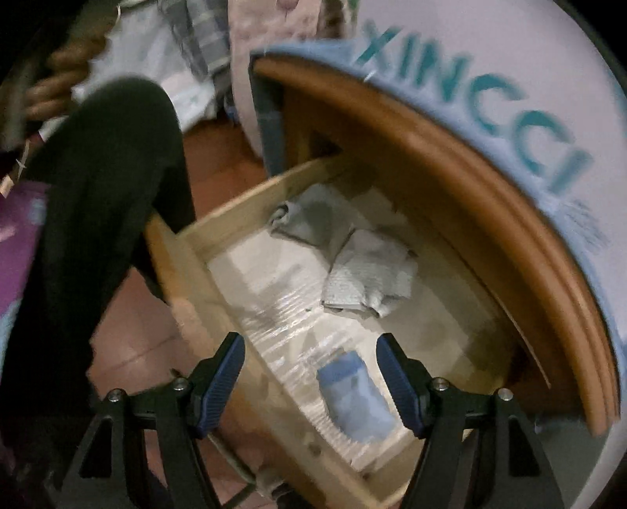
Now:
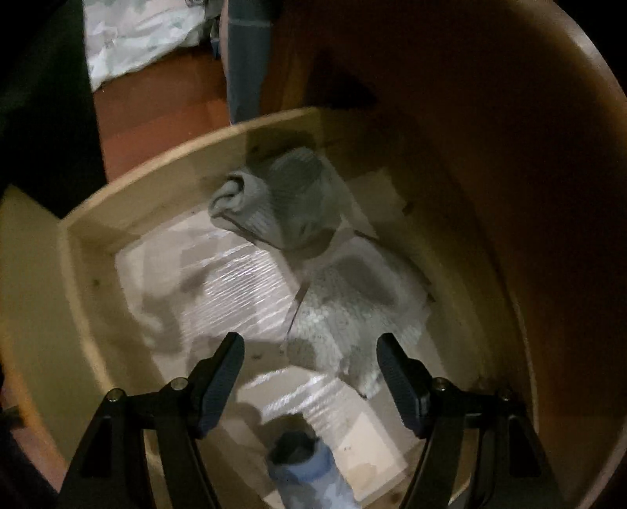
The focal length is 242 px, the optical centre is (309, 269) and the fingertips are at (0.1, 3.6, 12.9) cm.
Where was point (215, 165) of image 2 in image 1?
[270, 200]
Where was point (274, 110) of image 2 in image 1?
[294, 164]
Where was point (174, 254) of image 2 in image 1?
[250, 257]
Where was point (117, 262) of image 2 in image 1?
[210, 265]
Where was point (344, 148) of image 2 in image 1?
[345, 179]
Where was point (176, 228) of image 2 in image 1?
[248, 242]
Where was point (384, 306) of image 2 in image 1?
[383, 264]
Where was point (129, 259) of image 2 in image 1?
[219, 263]
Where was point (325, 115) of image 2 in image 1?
[326, 162]
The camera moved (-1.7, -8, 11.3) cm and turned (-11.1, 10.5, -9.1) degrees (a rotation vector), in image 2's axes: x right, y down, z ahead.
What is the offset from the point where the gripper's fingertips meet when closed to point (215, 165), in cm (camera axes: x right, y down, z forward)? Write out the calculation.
Match in image 1: (270, 200)
Lens distortion: too large to triangulate
Estimated depth ≈ 15.7 cm
Right of the camera ≈ -7.0 cm
Down from the camera ≈ -7.8 cm
From the fingertips = (right, down, depth) − fingertips = (-7.0, -7.8, 15.7) − (0.1, 3.6, 12.9) = (-7.1, -11.4, 2.8) cm
Between the fingers? no
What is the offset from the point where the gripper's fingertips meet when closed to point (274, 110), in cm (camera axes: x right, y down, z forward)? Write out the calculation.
Match in image 1: (294, 164)
Lens distortion: too large to triangulate
Estimated depth ≈ 18.6 cm
Right of the camera ≈ -3.3 cm
Down from the camera ≈ -14.8 cm
From the fingertips = (right, down, depth) − fingertips = (-3.3, -14.8, 18.6) − (0.1, 3.6, 12.9) = (-3.4, -18.4, 5.7) cm
Between the fingers? no
